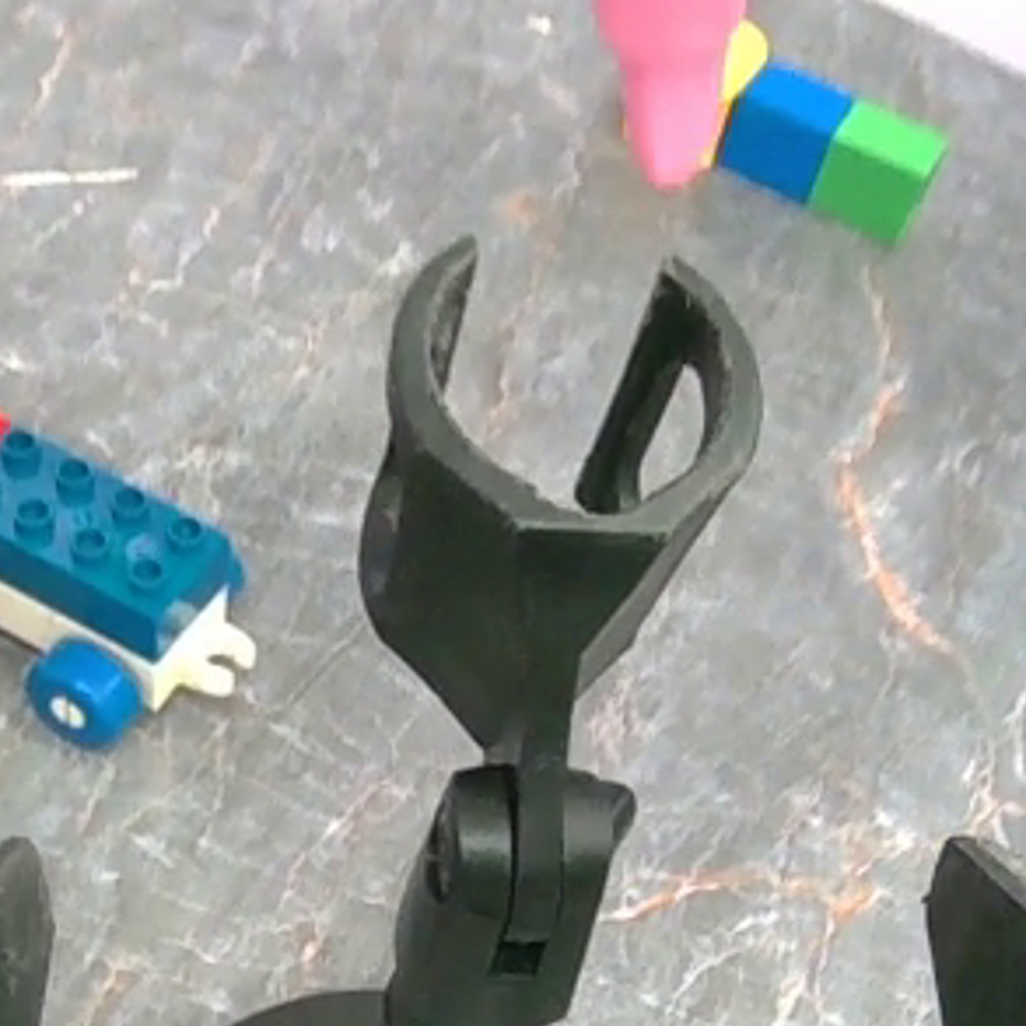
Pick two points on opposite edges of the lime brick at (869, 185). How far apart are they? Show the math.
Physical span ≈ 4.4 cm
Endpoints: (849, 226), (904, 116)
Apparent span = √((904 - 849)² + (226 - 116)²) = 123 px
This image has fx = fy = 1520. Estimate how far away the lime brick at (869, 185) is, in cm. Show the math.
Distance = focal length × physical span / apparent span = 1520 × 4.4 / 123 = 54.4 cm
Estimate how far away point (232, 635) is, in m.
0.380
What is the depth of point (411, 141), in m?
0.555
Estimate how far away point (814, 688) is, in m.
0.437
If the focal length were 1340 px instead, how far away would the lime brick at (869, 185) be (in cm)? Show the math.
Distance = focal length × physical span / apparent span = 1340 × 4.4 / 123 = 47.9 cm
